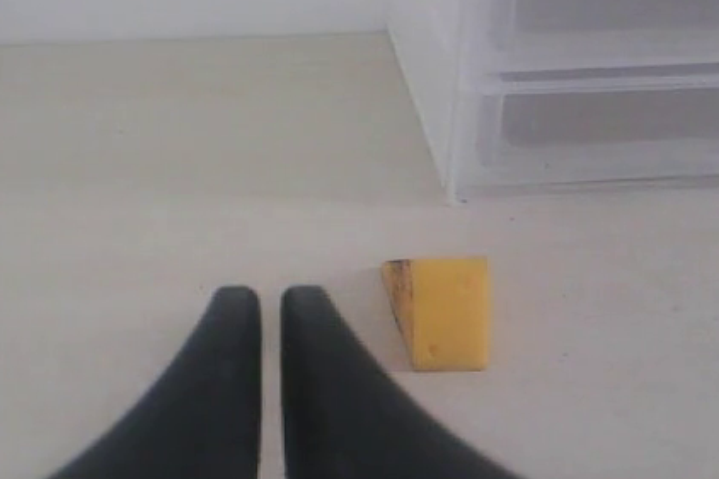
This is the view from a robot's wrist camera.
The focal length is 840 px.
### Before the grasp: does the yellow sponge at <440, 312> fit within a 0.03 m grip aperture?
No.

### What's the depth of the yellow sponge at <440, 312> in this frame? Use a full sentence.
The yellow sponge at <440, 312> lies at roughly 0.359 m from the camera.

